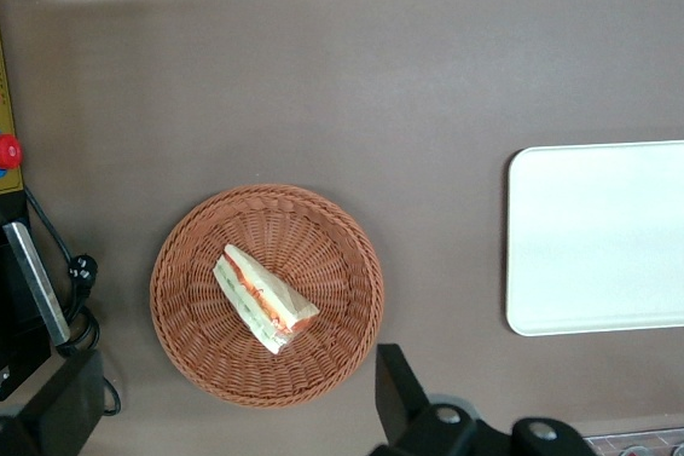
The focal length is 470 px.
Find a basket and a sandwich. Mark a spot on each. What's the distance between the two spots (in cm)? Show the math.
Basket: pixel (183, 318), depth ≈ 61.6 cm
Sandwich: pixel (264, 298), depth ≈ 54.4 cm
Gap in the image plane ≈ 12.0 cm
Depth gap = 61.6 - 54.4 = 7.2 cm
Straight-line distance = sqrt(gap in the image plane^2 + depth gap^2) = sqrt(12.0^2 + 7.2^2) = 14.0 cm
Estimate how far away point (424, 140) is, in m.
0.623
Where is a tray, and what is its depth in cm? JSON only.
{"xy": [593, 241], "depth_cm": 64.6}
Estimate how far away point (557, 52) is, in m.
0.613
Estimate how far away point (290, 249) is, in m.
0.620
